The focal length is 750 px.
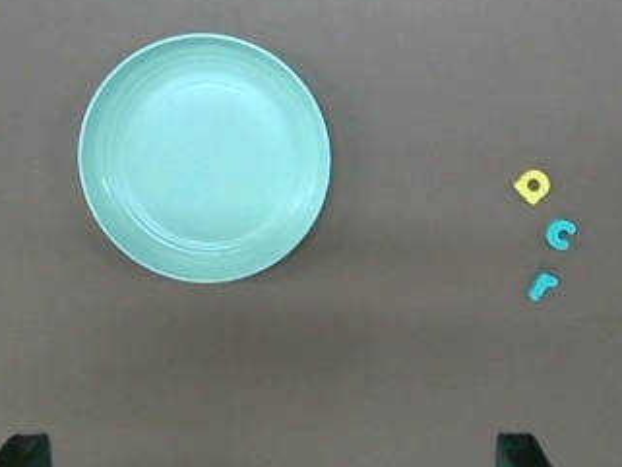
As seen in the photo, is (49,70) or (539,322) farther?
(539,322)

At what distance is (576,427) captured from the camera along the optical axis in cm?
66.7

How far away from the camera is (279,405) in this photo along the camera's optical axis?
0.664 meters

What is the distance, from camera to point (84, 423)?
2.197 ft

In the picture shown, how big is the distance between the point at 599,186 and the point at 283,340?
294 mm

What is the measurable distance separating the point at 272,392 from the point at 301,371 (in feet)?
0.104

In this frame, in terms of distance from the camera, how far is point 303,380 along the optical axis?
659 mm

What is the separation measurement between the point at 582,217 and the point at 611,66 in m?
0.126

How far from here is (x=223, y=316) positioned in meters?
0.646

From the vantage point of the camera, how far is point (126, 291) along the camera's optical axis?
25.25 inches

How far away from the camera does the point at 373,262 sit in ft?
2.077

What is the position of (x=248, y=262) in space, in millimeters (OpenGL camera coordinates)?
(-50, -22, -613)

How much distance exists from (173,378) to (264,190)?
7.23 inches

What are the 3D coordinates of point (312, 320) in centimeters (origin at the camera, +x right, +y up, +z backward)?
(0.2, -7.3, -64.6)

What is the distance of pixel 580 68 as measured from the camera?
59.3 centimetres

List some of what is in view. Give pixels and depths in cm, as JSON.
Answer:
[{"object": "green plate", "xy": [208, 157], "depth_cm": 60.8}]

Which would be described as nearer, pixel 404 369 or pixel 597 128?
pixel 597 128
